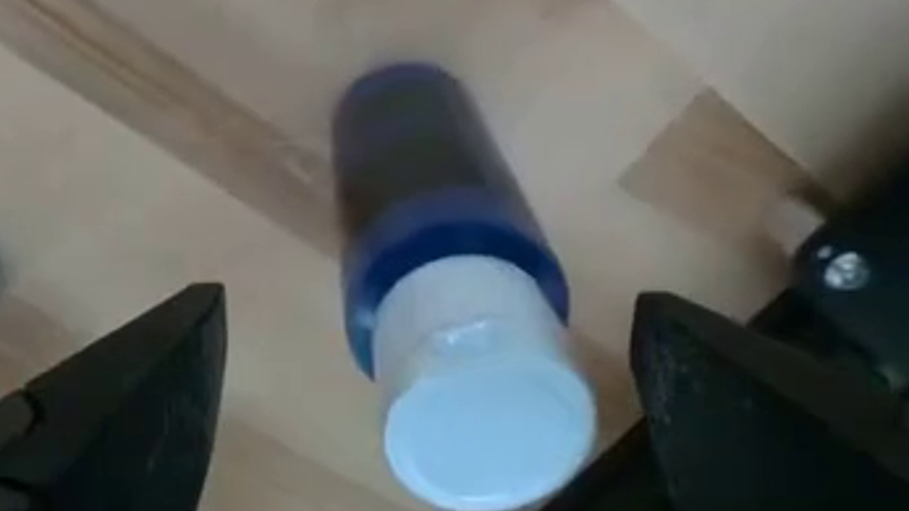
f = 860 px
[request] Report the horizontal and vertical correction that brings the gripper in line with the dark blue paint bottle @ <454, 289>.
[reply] Move 2 millimetres right and 4 millimetres up to align with the dark blue paint bottle @ <454, 289>.
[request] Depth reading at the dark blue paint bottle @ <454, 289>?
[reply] It's roughly 110 millimetres from the lens.
